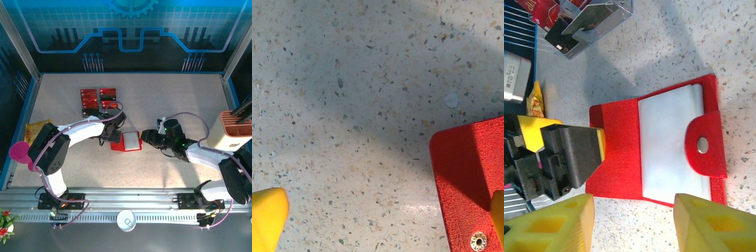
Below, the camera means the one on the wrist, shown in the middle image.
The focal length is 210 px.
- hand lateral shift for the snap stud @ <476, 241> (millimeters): 42 right
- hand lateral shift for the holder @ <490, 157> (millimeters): 46 right
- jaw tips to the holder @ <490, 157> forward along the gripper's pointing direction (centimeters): 1
